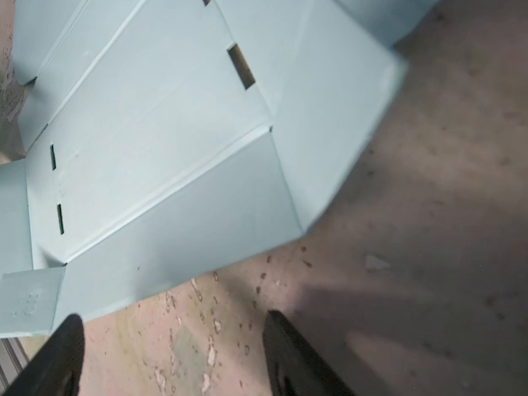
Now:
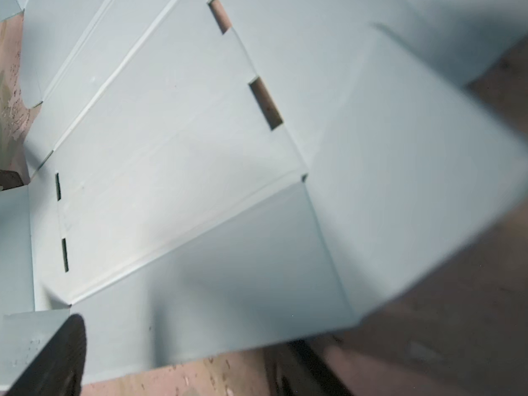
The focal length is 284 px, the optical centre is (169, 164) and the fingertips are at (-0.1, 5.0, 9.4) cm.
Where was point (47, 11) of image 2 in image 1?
out of view
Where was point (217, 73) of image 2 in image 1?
[200, 41]
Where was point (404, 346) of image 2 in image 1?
[361, 260]
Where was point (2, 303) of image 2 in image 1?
[2, 265]
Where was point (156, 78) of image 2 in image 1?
[148, 48]
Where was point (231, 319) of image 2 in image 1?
[206, 247]
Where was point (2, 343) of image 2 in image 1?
[2, 299]
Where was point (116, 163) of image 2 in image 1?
[111, 131]
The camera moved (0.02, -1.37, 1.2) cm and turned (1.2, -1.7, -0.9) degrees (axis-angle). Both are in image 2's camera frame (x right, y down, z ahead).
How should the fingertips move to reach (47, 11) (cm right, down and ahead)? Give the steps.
In image 1: out of view, so can't triangulate
Estimated depth: about 22.8 cm
Right of the camera: about -9.8 cm
Down from the camera: about -11.5 cm
From the fingertips = (right, down, depth) - fingertips = (-9.8, -11.5, 22.8) - (-0.1, 5.0, 9.4) = (-9.7, -16.5, 13.4) cm
Between the fingers? no
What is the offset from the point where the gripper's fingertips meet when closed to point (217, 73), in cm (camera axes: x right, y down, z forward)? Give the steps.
In image 1: (200, 41)
Lens distortion: small, but non-square pixels can throw off triangulation
Estimated depth: about 11.1 cm
Right of the camera: about 1.9 cm
Down from the camera: about -3.3 cm
From the fingertips = (right, down, depth) - fingertips = (1.9, -3.3, 11.1) - (-0.1, 5.0, 9.4) = (2.0, -8.3, 1.7) cm
Between the fingers? no
